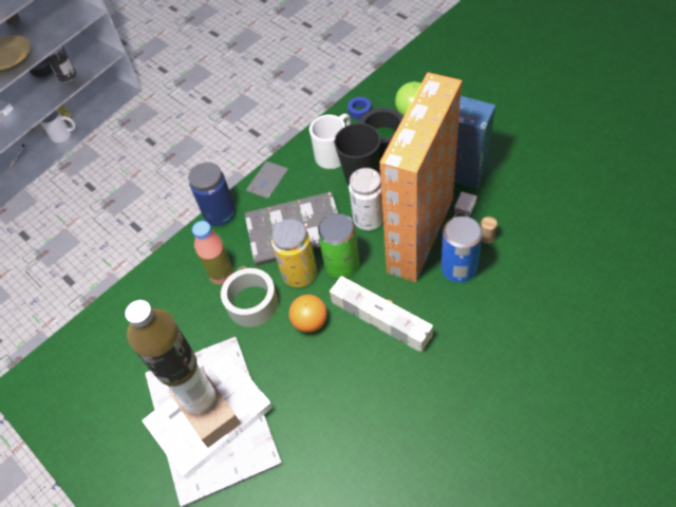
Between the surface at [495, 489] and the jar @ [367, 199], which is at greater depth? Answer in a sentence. Between the surface at [495, 489] and the jar @ [367, 199], the more distant from the lens is the jar @ [367, 199].
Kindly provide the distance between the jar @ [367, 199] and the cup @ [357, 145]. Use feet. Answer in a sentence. The Euclidean distance from the jar @ [367, 199] to the cup @ [357, 145] measures 0.6 ft.
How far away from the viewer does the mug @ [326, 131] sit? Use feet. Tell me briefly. The scene depth at the mug @ [326, 131] is 4.7 ft.
